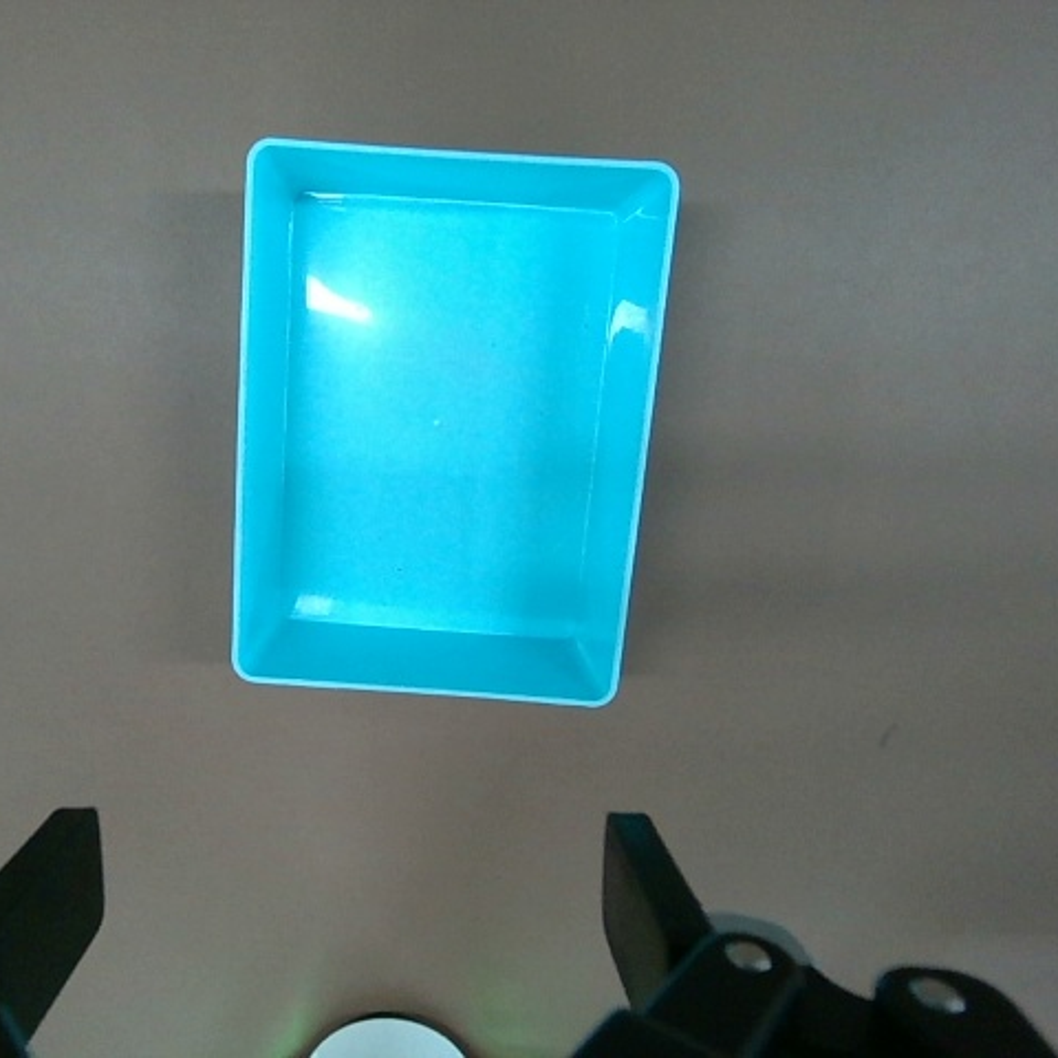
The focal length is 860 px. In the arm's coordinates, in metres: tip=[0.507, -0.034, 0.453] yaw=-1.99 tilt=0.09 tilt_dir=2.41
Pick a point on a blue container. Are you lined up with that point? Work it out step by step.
Blue container: at (267, 422)
Where the gripper would land: (409, 515)
Offset right in the image ≈ -0.090 m
Offset up in the image ≈ 0.071 m
Image right, in the arm's axes = (cos(yaw), sin(yaw)) = (cos(-1.99), sin(-1.99)) = (-0.407, -0.913)
Image up, in the arm's axes = (-sin(yaw), cos(yaw)) = (0.913, -0.407)
Move = offset right × image right + offset up × image up = -0.090 × (-0.407, -0.913) + 0.071 × (0.913, -0.407) = (0.101, 0.053) m
Target = tip + move = (0.507, -0.034) + (0.101, 0.053) = (0.608, 0.019) m
Distance to move = √(0.101² + 0.053²) = 0.114 m
Lined up (within 0.02 m)? 0.114 ≥ 0.02, so no
